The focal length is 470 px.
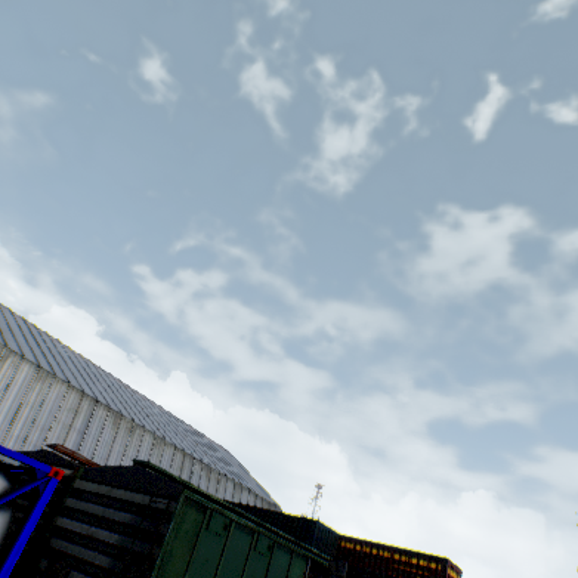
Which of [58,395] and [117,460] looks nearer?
[58,395]

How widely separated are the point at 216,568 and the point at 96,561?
224 centimetres

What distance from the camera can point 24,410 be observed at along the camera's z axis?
1348 inches

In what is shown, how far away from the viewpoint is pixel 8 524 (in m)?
7.10

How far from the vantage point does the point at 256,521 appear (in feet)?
42.4

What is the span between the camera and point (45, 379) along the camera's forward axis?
119 ft

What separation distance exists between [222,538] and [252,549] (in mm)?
1010

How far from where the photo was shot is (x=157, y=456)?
44037 millimetres

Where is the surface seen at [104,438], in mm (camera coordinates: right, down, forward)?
(-15038, 12014, 39505)

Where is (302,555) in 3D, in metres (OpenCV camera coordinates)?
(0.34, 6.54, 12.09)

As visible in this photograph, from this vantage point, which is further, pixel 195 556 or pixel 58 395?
pixel 58 395

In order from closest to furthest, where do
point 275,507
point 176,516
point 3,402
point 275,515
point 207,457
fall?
point 176,516 → point 275,515 → point 3,402 → point 207,457 → point 275,507

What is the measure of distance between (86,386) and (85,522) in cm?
3390

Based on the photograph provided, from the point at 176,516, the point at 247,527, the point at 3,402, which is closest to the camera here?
the point at 176,516

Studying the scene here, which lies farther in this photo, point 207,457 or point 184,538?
point 207,457

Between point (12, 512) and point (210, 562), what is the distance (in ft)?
13.1

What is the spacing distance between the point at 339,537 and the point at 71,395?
77.5ft

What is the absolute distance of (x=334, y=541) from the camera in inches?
990

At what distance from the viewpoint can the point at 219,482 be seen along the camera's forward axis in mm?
50629

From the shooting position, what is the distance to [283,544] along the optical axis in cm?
1147

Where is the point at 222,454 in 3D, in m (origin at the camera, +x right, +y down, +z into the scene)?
(-8.53, 21.07, 62.29)

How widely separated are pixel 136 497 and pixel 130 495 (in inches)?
7.2

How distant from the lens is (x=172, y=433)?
49.6 metres
